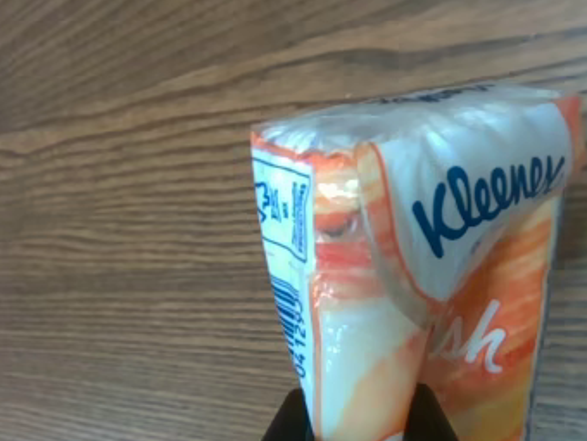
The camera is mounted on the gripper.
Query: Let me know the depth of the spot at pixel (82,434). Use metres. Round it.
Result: Approx. 0.27 m.
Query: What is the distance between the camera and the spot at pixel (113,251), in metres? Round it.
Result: Approx. 0.25 m.
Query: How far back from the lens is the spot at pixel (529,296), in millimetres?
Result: Approx. 100 mm.
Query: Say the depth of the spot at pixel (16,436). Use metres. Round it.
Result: Approx. 0.30 m.
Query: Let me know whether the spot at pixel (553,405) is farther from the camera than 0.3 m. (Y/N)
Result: N.
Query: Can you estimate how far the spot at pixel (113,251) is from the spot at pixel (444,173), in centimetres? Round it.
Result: Approx. 21 cm.
